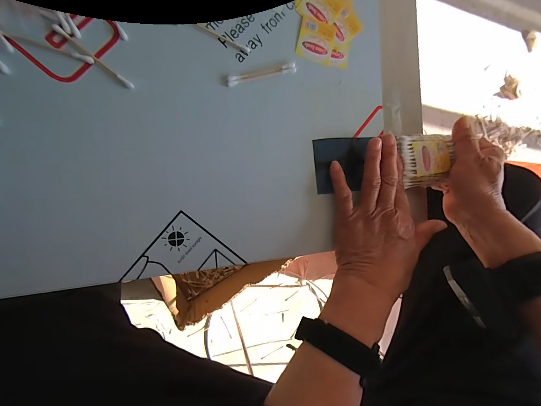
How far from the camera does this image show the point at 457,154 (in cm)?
29.5

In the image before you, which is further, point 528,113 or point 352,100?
point 528,113

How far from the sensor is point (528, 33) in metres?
0.960

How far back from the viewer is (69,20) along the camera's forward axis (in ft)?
0.700

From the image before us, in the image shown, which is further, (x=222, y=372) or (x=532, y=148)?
(x=532, y=148)

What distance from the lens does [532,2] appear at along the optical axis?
982 millimetres

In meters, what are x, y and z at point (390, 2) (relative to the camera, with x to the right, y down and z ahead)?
(0.139, -0.231, 0.298)

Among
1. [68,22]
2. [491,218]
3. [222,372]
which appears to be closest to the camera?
[68,22]

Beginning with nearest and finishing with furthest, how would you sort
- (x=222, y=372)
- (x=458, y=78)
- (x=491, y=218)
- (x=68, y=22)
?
(x=68, y=22), (x=491, y=218), (x=222, y=372), (x=458, y=78)

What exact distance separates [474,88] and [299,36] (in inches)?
39.47

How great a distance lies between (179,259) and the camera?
0.806 feet

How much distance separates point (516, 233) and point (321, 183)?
191 mm

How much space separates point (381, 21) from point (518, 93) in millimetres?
1021

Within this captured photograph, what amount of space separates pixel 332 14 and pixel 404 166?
18.4 centimetres

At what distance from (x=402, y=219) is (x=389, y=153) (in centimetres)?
7.0

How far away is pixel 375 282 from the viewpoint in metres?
0.236

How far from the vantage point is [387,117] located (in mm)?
303

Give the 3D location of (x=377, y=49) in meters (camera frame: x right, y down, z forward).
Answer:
(0.122, -0.175, 0.294)

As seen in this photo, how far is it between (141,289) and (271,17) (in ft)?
2.153

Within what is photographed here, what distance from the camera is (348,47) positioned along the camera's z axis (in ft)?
0.938

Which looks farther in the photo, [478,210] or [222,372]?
[222,372]

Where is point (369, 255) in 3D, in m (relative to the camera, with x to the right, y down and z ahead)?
(0.096, 0.051, 0.251)

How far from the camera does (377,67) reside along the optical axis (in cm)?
29.6
